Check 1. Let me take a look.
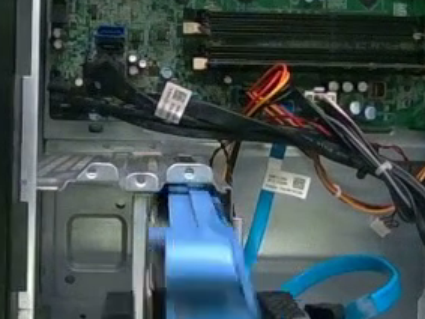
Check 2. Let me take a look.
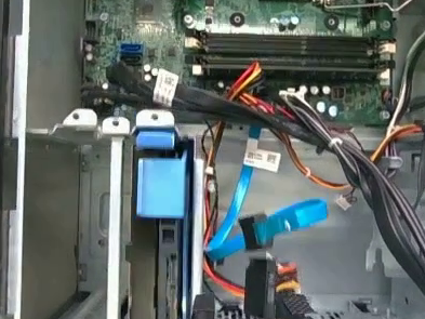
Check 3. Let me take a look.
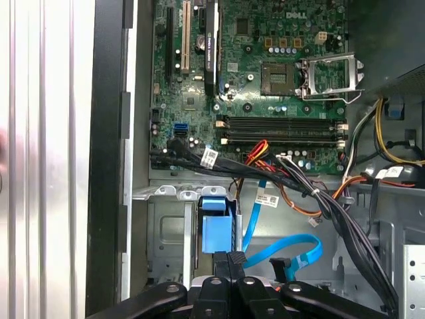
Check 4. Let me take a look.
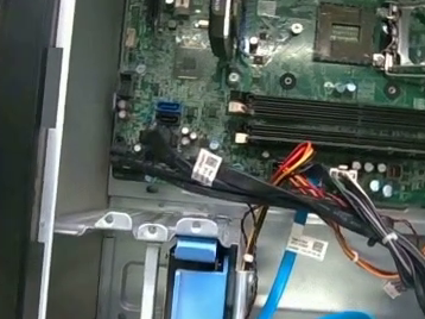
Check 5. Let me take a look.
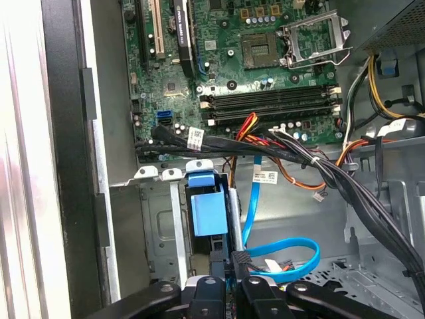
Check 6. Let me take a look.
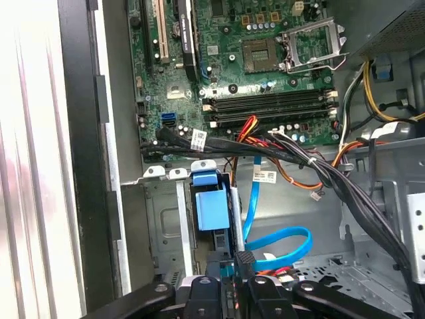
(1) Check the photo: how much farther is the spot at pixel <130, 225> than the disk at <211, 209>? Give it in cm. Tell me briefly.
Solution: The spot at pixel <130, 225> sits 7.4 cm further back.
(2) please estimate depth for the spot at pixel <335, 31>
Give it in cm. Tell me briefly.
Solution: I'd say 30.2 cm.
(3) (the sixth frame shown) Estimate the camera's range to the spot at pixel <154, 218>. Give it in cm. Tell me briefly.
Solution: 33.3 cm or so.
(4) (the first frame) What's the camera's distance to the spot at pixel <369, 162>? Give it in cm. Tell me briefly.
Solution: Close to 31.2 cm.
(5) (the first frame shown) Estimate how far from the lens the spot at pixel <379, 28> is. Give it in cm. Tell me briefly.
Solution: 36.4 cm.
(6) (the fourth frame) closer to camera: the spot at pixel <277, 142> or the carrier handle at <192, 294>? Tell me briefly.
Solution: The carrier handle at <192, 294> is closer to the camera.
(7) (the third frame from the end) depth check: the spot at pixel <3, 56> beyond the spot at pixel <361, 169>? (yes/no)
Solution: no
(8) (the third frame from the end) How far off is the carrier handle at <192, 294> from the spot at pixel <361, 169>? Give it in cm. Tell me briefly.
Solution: It's about 17.8 cm.
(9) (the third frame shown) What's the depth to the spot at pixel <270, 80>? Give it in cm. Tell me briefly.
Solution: That's 33.2 cm.
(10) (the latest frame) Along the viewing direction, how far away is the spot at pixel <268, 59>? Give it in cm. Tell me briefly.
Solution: Roughly 32.5 cm.
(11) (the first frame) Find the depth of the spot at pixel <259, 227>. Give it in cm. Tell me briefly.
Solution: It's roughly 33.2 cm from the lens.
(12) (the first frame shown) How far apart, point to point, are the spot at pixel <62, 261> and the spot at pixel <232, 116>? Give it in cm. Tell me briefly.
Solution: Straight line: 15.9 cm.
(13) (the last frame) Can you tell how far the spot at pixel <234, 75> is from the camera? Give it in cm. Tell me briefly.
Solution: Depth: 32.6 cm.
